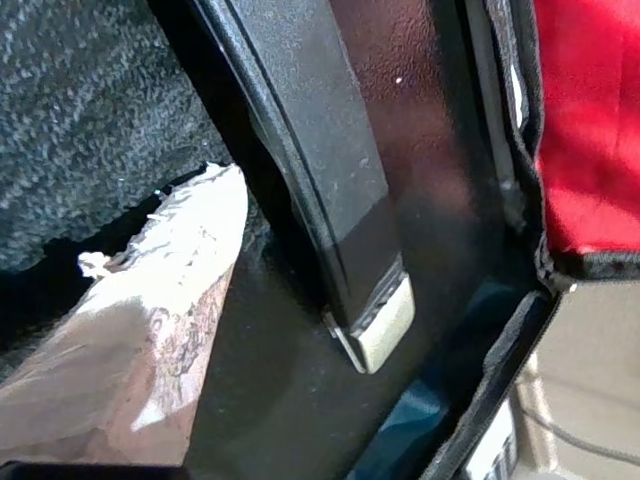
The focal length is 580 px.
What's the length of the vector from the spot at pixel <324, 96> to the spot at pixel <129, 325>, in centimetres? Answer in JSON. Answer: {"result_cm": 8}
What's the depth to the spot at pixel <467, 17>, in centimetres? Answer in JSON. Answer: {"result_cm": 19}
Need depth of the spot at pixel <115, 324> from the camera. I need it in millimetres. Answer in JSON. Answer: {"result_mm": 82}
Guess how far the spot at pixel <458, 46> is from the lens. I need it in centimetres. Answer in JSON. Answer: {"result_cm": 19}
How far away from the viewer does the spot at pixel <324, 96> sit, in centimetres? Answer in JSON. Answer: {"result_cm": 14}
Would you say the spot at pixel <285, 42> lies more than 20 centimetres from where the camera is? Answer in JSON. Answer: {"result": false}
